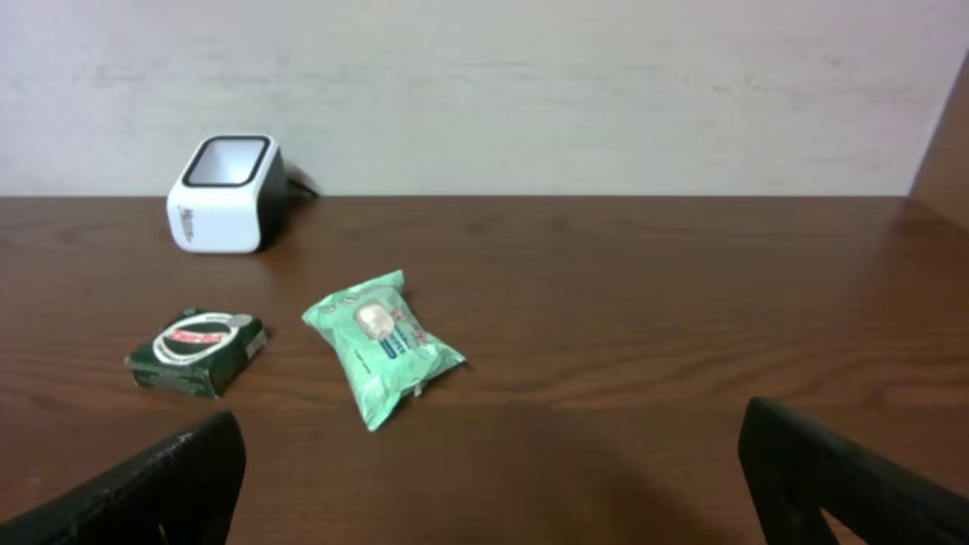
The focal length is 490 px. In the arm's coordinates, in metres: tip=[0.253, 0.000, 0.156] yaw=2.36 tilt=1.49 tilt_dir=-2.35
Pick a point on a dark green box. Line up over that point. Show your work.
Dark green box: pixel (200, 350)
Going straight down, the gripper lands: below the picture
Error right in the picture ≈ -0.189 m
Error up in the picture ≈ 0.191 m
Picture right, in the arm's axes = (cos(yaw), sin(yaw)) = (cos(2.36), sin(2.36)) = (-0.710, 0.704)
Picture up, in the arm's axes = (-sin(yaw), cos(yaw)) = (-0.704, -0.710)
Move = error right * picture right + error up * picture up = -0.189 * (-0.710, 0.704) + 0.191 * (-0.704, -0.710) = (0.000, -0.269) m
Target = tip + move = (0.253, 0.000) + (0.000, -0.269) = (0.253, -0.269) m
Length of the move = sqrt(0.000^2 + (-0.269)^2) = 0.269 m
Lined up already (within 0.02 m)? 0.269 >= 0.02, so no
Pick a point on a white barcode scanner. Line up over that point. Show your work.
White barcode scanner: pixel (227, 197)
Going straight down, the gripper lands: below the picture
Error right in the picture ≈ -0.242 m
Error up in the picture ≈ 0.367 m
Picture right, in the arm's axes = (cos(yaw), sin(yaw)) = (cos(2.36), sin(2.36)) = (-0.710, 0.704)
Picture up, in the arm's axes = (-sin(yaw), cos(yaw)) = (-0.704, -0.710)
Move = error right * picture right + error up * picture up = -0.242 * (-0.710, 0.704) + 0.367 * (-0.704, -0.710) = (-0.087, -0.431) m
Target = tip + move = (0.253, 0.000) + (-0.087, -0.431) = (0.166, -0.431) m
Length of the move = sqrt((-0.087)^2 + (-0.431)^2) = 0.440 m
Lined up already (within 0.02 m)? 0.440 >= 0.02, so no
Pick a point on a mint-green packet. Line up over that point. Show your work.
Mint-green packet: pixel (391, 355)
Going straight down, the gripper lands: below the picture
Error right in the picture ≈ -0.059 m
Error up in the picture ≈ 0.182 m
Picture right, in the arm's axes = (cos(yaw), sin(yaw)) = (cos(2.36), sin(2.36)) = (-0.710, 0.704)
Picture up, in the arm's axes = (-sin(yaw), cos(yaw)) = (-0.704, -0.710)
Move = error right * picture right + error up * picture up = -0.059 * (-0.710, 0.704) + 0.182 * (-0.704, -0.710) = (-0.086, -0.171) m
Target = tip + move = (0.253, 0.000) + (-0.086, -0.171) = (0.167, -0.171) m
Length of the move = sqrt((-0.086)^2 + (-0.171)^2) = 0.191 m
Lined up already (within 0.02 m)? 0.191 >= 0.02, so no
